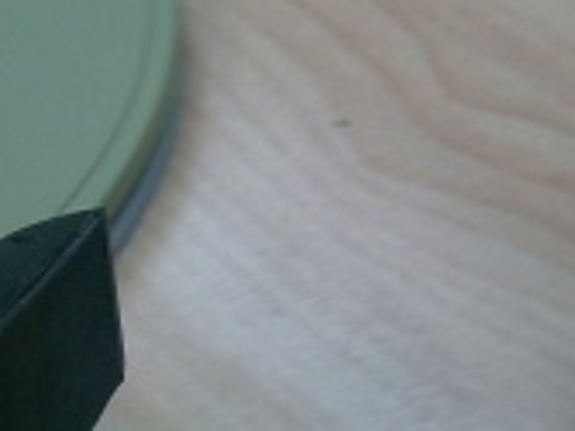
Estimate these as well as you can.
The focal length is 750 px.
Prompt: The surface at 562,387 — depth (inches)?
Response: It's roughly 5 inches from the lens.

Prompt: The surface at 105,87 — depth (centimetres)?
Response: That's 16 centimetres.

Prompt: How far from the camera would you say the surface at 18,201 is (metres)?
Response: Its depth is about 0.15 metres.

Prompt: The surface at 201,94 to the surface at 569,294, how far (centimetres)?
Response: About 9 centimetres.

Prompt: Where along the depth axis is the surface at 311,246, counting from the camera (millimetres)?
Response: I'd say 147 millimetres.

